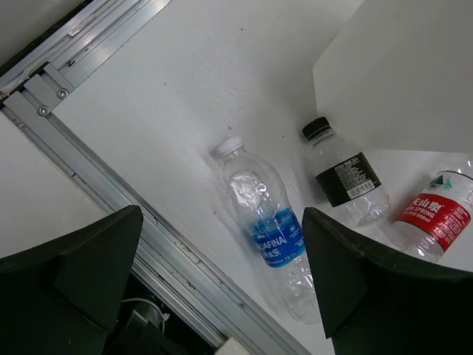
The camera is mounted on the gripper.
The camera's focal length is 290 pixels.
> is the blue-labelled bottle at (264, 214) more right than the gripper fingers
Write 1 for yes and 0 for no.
1
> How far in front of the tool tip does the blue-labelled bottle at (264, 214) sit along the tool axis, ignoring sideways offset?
8.8cm
